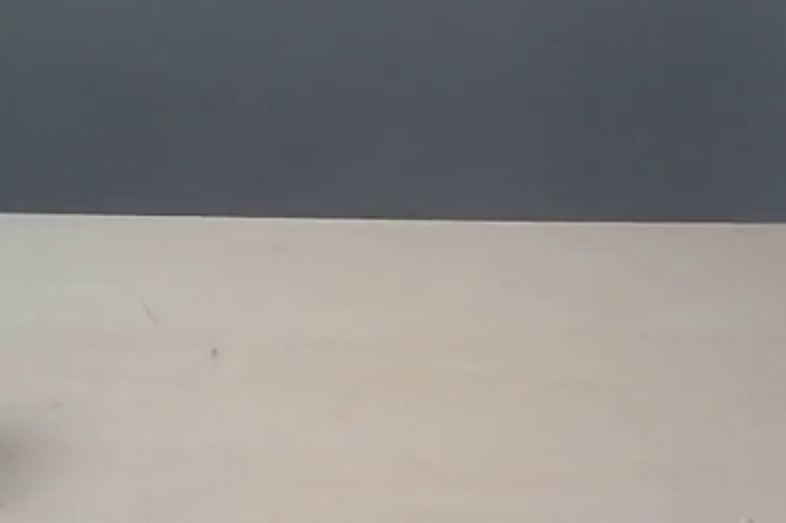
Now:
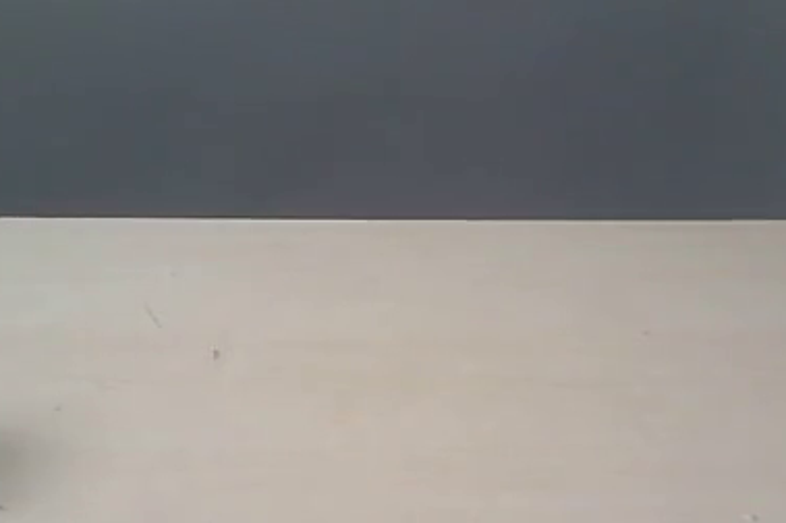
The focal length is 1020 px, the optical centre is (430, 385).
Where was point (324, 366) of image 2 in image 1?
[322, 365]
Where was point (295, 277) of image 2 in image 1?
[293, 276]
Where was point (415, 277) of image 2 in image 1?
[414, 277]
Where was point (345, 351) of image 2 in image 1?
[343, 351]
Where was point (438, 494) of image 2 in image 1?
[435, 495]
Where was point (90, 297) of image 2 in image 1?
[87, 294]
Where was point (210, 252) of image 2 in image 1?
[208, 250]
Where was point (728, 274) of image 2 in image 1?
[727, 278]
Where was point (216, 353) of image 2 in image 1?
[214, 352]
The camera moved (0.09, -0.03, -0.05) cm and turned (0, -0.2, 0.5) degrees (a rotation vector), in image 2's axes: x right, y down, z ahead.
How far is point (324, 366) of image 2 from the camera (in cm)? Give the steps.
Same point in image 1: (322, 365)
Lens distortion: small
With the camera's turn undone = (322, 365) rotated by (0, 0.2, -0.5) degrees = (325, 366)
Disparity in x = 325 − 324 = 1 px, too small to triangulate
Depth by eye ≈ 51.9 cm
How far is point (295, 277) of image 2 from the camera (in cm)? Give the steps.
Same point in image 1: (293, 276)
Lens distortion: small
With the camera's turn undone = (293, 276) rotated by (0, 0.2, -0.5) degrees = (296, 277)
Disparity in x = 296 − 295 = 1 px, too small to triangulate
Depth by eye ≈ 60.4 cm
